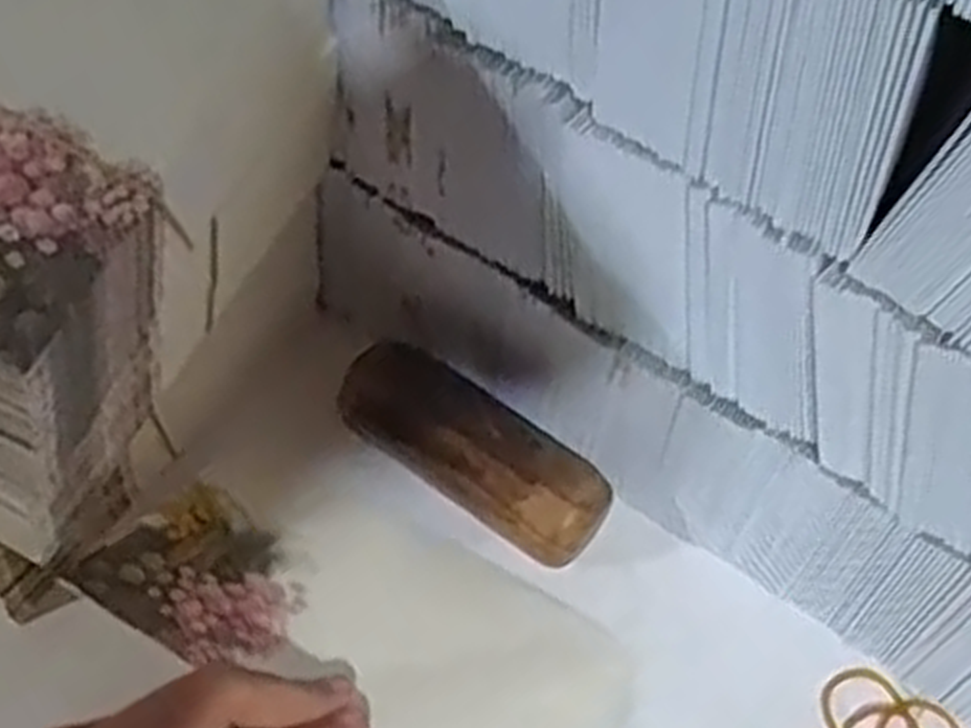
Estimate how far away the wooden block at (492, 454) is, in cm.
43.8
